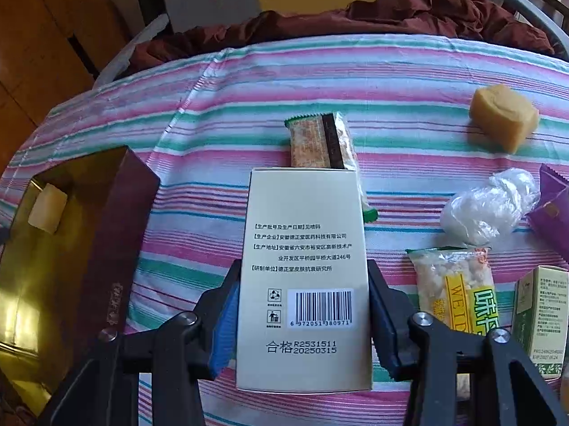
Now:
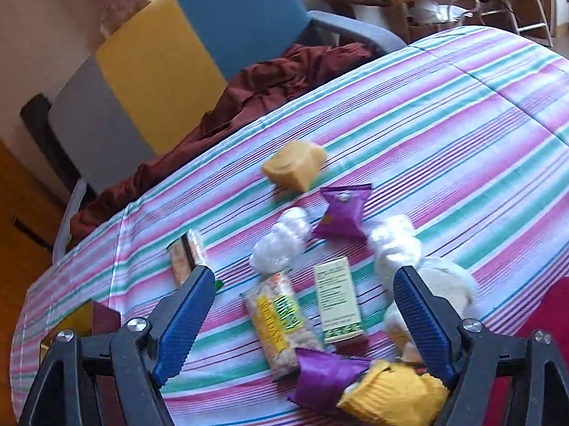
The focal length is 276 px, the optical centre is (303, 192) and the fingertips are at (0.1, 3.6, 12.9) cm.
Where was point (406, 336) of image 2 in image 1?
out of view
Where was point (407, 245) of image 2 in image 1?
out of view
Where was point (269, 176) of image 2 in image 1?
[478, 108]
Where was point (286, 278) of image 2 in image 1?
[488, 259]
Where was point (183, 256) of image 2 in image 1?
[320, 145]
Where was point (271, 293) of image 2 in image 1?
[470, 276]
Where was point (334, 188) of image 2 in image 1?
[558, 175]
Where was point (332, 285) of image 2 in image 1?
[552, 303]
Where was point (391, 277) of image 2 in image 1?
out of view
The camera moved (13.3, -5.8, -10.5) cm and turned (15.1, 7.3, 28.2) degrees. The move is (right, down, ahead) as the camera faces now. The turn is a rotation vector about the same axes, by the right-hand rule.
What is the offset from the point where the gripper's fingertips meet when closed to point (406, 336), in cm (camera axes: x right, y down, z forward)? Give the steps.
Match in image 1: out of view, so can't triangulate
Estimated depth ≈ 15.9 cm
Right of the camera ≈ 6.9 cm
Down from the camera ≈ 9.7 cm
Offset = (right, down, depth) − fingertips = (6.9, 9.7, 15.9) − (0.1, 3.6, 12.9) = (6.8, 6.1, 3.0) cm
If I closed now, would that point be between the fingertips? no
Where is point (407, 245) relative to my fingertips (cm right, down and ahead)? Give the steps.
Match in image 1: out of view, so can't triangulate
Estimated depth ≈ 20.6 cm
Right of the camera ≈ 8.2 cm
Down from the camera ≈ 4.2 cm
Offset = (right, down, depth) − fingertips = (8.2, 4.2, 20.6) − (0.1, 3.6, 12.9) = (8.1, 0.6, 7.7) cm
If I closed now, would that point be between the fingertips? no
